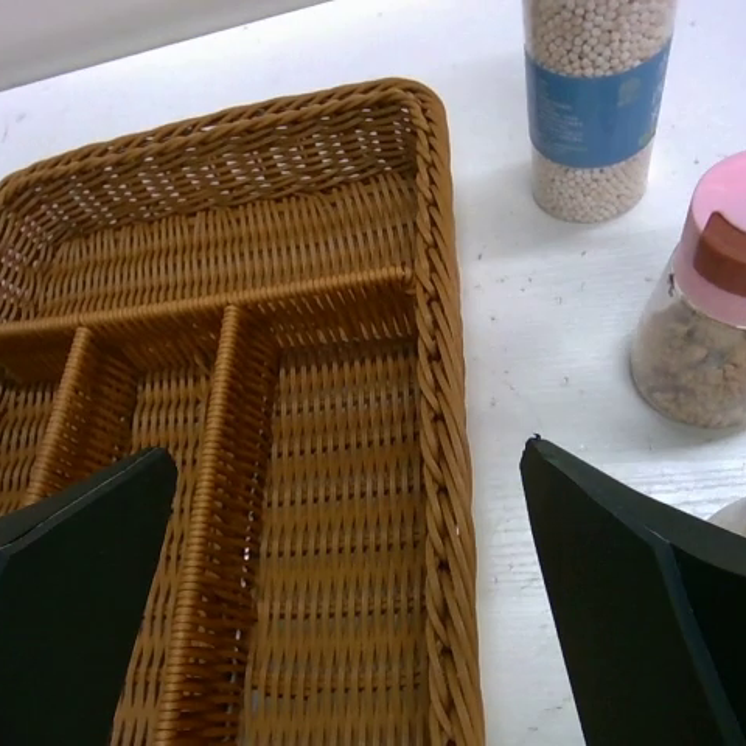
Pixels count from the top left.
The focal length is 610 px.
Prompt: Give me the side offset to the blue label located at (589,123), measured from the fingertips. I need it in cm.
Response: right: 10.3cm

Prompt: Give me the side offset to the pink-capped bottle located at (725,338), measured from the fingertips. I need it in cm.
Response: right: 12.7cm

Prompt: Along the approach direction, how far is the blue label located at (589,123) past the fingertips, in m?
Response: 0.172m

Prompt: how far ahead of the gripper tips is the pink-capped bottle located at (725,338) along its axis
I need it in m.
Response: 0.060m

